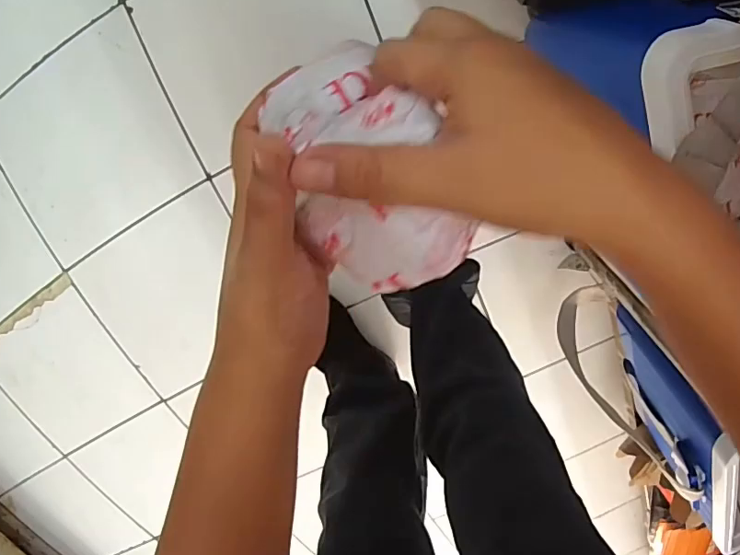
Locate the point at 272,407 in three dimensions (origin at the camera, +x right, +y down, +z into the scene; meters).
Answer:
(-0.044, 0.054, 0.239)

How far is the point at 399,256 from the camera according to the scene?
0.755 feet

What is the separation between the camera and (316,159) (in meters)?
0.190

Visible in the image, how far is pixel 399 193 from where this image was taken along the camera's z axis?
19.3 centimetres

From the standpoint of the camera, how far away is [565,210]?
182 mm

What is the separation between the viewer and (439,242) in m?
0.224

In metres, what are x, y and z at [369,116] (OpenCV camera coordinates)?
(-0.002, -0.061, 0.210)

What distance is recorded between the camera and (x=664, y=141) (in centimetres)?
34.8

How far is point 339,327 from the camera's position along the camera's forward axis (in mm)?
946

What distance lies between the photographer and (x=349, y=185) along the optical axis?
19.1cm

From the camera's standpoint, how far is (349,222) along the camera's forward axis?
0.221 metres
